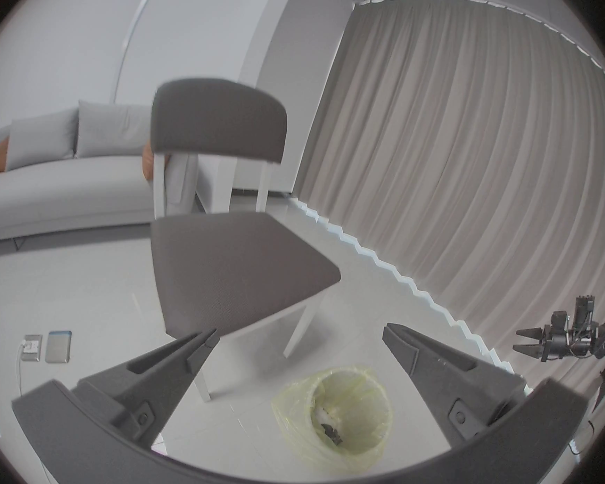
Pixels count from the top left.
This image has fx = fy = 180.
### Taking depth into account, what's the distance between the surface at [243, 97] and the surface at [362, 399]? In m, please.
0.890 metres

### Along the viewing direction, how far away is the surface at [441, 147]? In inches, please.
42.0 inches

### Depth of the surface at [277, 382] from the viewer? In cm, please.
52.2 centimetres

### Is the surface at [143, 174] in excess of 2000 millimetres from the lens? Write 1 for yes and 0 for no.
0

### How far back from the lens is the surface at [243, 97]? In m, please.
0.375 metres

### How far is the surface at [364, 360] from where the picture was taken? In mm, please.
686 millimetres

